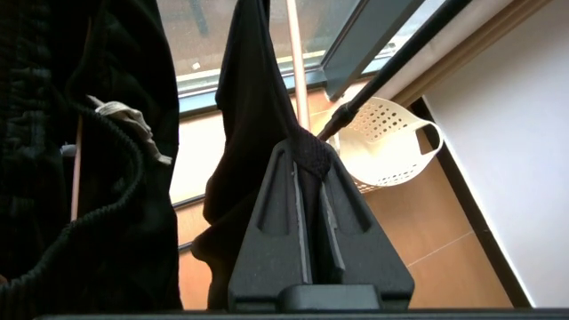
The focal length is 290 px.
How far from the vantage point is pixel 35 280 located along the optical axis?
4.76 inches

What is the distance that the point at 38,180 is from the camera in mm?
165

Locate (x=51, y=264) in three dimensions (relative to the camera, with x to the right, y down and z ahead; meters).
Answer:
(-0.105, 0.047, 0.130)

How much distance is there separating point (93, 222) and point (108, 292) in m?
0.054

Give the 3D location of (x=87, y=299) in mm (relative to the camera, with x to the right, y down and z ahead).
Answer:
(-110, 78, 162)

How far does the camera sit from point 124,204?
0.179 metres

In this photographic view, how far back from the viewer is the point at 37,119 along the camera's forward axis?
0.170m

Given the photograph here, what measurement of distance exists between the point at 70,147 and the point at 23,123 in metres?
0.052

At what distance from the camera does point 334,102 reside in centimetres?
150.1

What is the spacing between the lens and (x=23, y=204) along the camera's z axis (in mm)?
152

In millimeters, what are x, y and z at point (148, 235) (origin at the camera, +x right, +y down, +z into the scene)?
(-101, 57, 218)

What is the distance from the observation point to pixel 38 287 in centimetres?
12.3

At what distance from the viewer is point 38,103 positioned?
0.174 metres

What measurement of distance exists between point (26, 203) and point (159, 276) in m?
0.107

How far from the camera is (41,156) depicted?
165 millimetres
